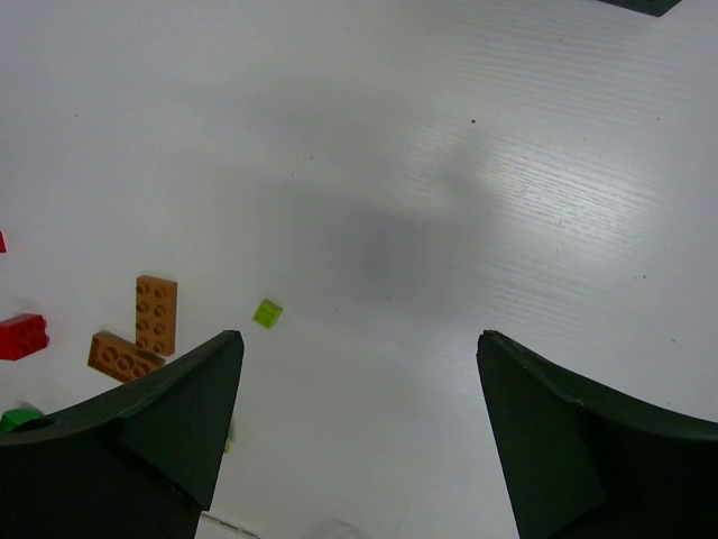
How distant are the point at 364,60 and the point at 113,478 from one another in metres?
0.282

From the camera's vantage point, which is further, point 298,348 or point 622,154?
point 298,348

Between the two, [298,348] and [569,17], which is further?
[298,348]

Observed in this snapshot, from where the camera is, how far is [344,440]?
357 millimetres

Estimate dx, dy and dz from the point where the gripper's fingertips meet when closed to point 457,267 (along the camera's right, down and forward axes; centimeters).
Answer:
(6.5, -2.7, 15.8)

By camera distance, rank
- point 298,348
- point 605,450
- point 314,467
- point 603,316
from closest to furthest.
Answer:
point 605,450
point 603,316
point 298,348
point 314,467

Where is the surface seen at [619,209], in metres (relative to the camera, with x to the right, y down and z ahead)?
(0.160, -0.042, 0.278)

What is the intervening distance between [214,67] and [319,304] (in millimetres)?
185

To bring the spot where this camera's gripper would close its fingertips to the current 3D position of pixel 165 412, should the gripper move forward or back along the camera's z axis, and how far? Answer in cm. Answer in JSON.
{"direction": "back", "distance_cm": 5.8}

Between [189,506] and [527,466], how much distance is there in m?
0.081

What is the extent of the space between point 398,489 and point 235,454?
14.5 centimetres

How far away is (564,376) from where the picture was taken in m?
0.099

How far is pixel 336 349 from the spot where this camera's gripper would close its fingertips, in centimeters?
19.6

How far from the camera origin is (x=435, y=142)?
0.956 ft

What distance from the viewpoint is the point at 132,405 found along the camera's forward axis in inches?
3.30

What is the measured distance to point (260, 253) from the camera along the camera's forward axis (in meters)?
0.335

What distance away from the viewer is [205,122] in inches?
12.63

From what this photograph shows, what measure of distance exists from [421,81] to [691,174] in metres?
0.176

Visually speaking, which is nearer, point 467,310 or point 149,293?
point 467,310

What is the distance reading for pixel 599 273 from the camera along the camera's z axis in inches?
11.36

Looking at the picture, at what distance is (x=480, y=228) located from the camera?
298 millimetres

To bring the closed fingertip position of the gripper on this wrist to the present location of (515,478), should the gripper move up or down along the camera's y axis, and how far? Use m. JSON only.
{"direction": "down", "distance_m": 0.032}

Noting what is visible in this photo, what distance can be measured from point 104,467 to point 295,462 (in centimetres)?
32.8

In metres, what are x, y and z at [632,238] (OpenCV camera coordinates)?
(0.170, -0.023, 0.280)

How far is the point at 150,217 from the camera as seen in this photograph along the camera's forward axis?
1.141ft

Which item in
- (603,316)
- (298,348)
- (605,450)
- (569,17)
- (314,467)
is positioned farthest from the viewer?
(314,467)

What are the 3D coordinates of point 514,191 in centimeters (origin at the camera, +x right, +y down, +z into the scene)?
(9.6, -5.5, 28.8)
